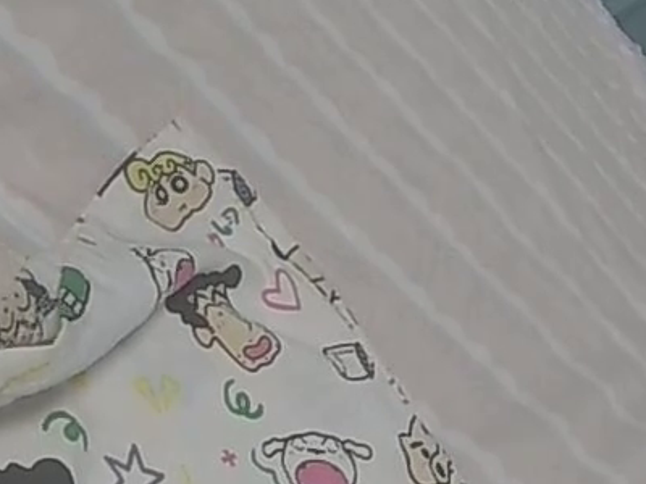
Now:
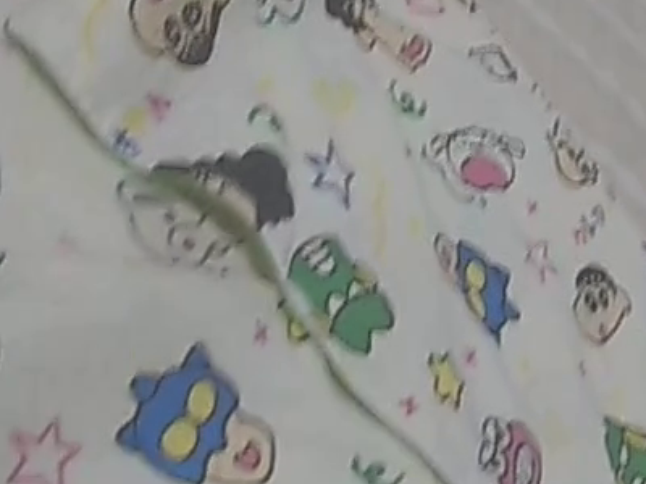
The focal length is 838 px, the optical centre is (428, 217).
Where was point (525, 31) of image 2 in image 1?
[388, 309]
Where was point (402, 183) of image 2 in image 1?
out of view
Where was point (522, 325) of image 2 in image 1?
out of view
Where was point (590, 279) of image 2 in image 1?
out of view
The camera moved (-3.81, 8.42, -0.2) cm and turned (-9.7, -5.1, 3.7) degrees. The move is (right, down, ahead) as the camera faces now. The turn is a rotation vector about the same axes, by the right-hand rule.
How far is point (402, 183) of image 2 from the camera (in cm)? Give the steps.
Same point in image 1: out of view, so can't triangulate
Depth ≈ 36.5 cm
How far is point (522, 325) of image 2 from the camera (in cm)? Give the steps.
Same point in image 1: out of view, so can't triangulate
Depth ≈ 38.6 cm
